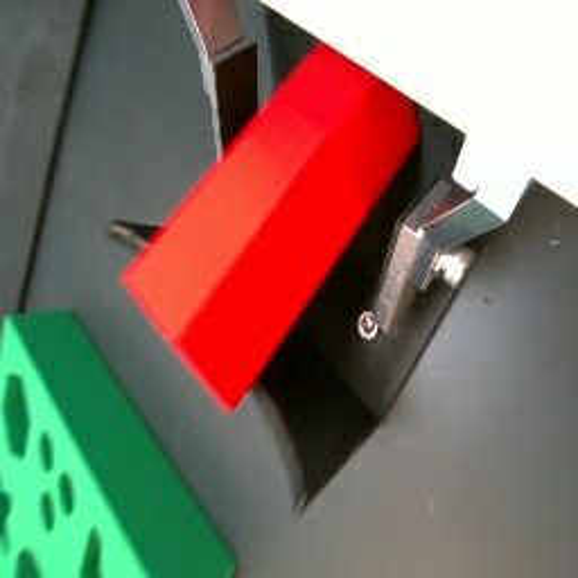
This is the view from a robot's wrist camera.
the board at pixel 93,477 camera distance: 0.214 m
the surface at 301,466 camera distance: 0.111 m
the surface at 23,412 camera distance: 0.299 m
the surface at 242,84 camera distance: 0.137 m
